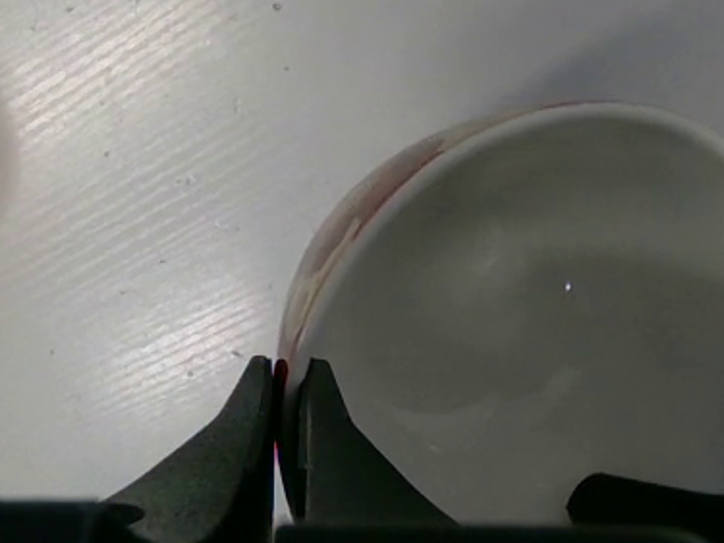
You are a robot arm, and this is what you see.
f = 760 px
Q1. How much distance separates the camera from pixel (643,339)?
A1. 19.2 cm

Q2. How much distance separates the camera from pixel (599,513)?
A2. 17.3 cm

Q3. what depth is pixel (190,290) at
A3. 31.5 cm

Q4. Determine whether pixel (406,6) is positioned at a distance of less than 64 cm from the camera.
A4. Yes

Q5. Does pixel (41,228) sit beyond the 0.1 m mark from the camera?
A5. Yes

